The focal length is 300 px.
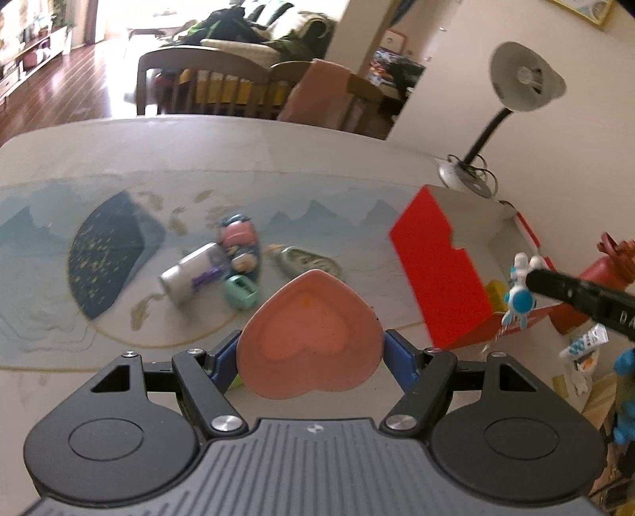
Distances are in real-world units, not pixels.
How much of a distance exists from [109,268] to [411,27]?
537.6cm

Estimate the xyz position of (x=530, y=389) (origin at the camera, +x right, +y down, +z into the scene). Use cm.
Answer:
(6.4, 3.7, 6.5)

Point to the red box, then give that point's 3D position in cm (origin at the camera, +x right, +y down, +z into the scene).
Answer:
(436,270), at (15.5, 0.7, 35.7)

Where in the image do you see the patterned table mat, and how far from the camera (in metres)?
(118, 237), 0.298 metres

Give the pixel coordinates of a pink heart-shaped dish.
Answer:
(312, 337)

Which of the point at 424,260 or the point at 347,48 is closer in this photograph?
the point at 424,260

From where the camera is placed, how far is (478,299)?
0.953ft

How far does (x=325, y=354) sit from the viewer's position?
0.128 metres

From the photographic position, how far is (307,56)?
59.52 inches

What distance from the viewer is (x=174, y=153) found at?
0.411m

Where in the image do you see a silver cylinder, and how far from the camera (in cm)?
[190,273], 27.4 cm

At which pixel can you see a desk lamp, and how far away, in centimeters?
[520, 79], 37.1 centimeters

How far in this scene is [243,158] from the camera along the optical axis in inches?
17.90

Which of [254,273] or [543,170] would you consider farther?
[543,170]

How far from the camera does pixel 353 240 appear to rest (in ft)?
1.385

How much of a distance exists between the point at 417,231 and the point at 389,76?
3.276m

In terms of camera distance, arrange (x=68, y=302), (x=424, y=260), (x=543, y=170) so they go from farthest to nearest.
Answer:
(x=543, y=170) → (x=424, y=260) → (x=68, y=302)

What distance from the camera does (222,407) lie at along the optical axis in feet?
0.218

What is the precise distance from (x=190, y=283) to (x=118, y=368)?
203 millimetres

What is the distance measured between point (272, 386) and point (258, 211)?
0.996ft

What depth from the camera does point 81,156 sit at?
345 mm

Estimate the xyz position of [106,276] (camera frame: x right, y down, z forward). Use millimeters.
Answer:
(-225, 13, 266)
